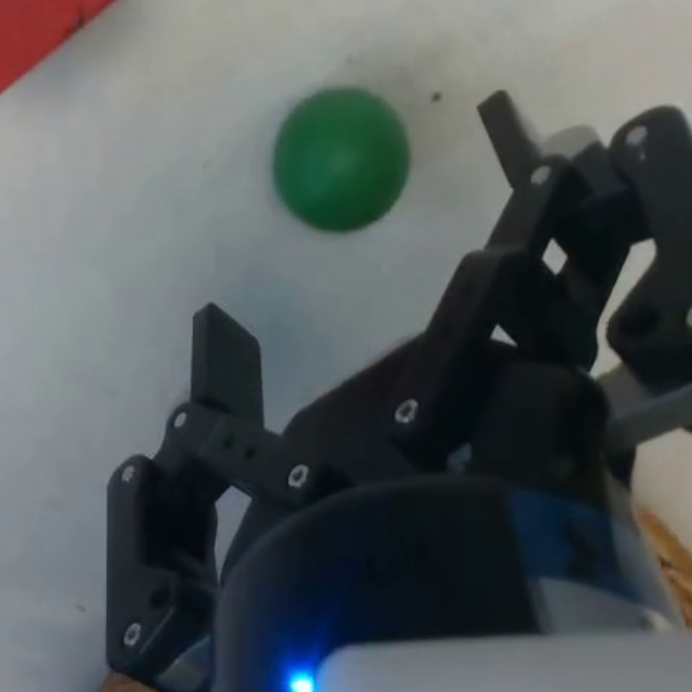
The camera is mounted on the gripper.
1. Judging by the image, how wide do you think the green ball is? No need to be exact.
The green ball is roughly 4 centimeters across.
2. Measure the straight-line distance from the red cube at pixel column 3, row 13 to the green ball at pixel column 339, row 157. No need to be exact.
The 3D distance between the red cube and the green ball comes to 10 centimeters.
